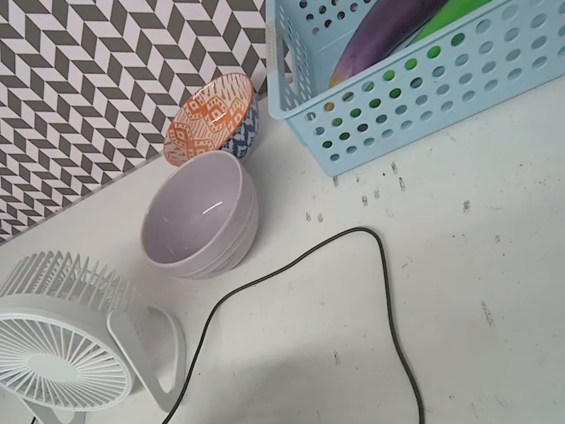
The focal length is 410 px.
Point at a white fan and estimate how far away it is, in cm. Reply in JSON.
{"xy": [52, 340], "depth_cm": 29.7}
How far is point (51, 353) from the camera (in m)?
0.302
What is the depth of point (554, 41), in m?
0.265
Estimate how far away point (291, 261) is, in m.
0.339
